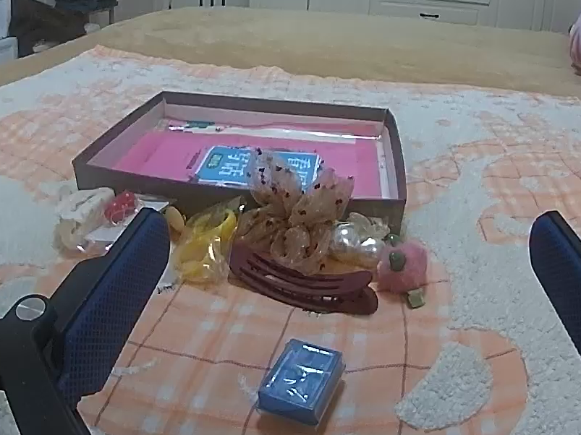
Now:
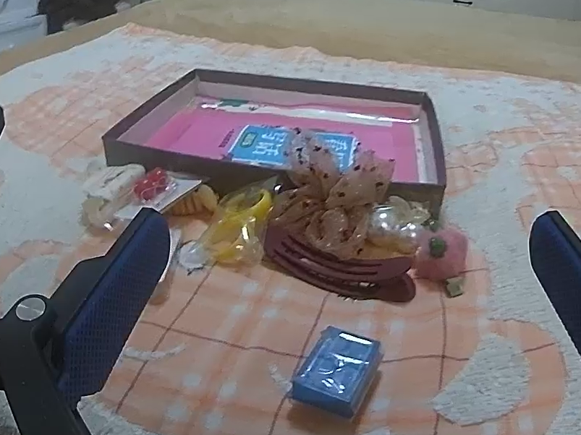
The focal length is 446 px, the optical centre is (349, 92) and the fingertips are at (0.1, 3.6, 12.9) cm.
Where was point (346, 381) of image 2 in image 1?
[309, 390]
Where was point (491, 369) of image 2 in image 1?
[453, 376]
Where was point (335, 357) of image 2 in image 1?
[299, 368]
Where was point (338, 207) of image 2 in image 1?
[300, 225]
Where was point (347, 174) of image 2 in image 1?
[308, 192]
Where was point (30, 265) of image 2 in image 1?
[6, 287]
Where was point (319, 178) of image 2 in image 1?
[281, 197]
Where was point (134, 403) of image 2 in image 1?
[111, 416]
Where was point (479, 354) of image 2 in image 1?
[441, 362]
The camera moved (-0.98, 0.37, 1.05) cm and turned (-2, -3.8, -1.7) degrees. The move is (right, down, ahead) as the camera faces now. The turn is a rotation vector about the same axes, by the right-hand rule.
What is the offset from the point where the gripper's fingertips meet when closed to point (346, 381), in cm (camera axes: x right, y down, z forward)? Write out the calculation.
In image 1: (309, 390)
Lens distortion: too large to triangulate
Depth: about 16.8 cm
Right of the camera: about -0.2 cm
Down from the camera: about 12.9 cm
Offset = (right, down, depth) - fingertips = (-0.2, 12.9, 16.8) - (0.1, 3.6, 12.9) = (-0.3, 9.3, 3.9) cm
Between the fingers? no
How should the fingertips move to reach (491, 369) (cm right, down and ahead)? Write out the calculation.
In image 1: (453, 376)
Lens distortion: too large to triangulate
Depth: about 19.8 cm
Right of the camera: about 7.7 cm
Down from the camera: about 15.0 cm
Offset = (right, down, depth) - fingertips = (7.7, 15.0, 19.8) - (0.1, 3.6, 12.9) = (7.6, 11.4, 6.9) cm
Between the fingers? no
